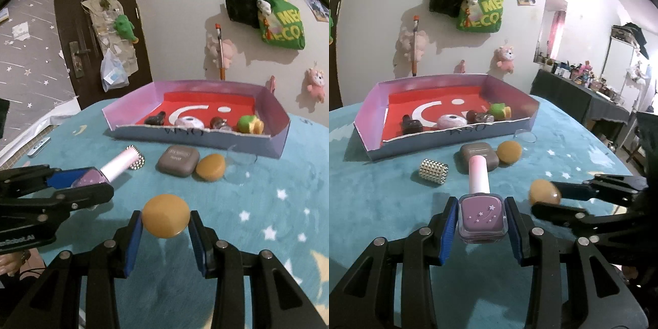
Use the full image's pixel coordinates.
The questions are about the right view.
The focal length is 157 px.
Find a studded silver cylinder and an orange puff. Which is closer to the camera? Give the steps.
Studded silver cylinder: at (433, 171), depth ≈ 17.8 cm
Orange puff: at (543, 195), depth ≈ 14.2 cm
Compare the depths: 14.2 < 17.8
Answer: orange puff
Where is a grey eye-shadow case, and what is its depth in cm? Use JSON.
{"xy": [480, 148], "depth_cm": 22.1}
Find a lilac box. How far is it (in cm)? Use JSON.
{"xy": [497, 129], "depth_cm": 26.1}
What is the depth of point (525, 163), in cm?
23.9
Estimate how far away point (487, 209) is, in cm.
10.7
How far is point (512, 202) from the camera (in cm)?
10.9
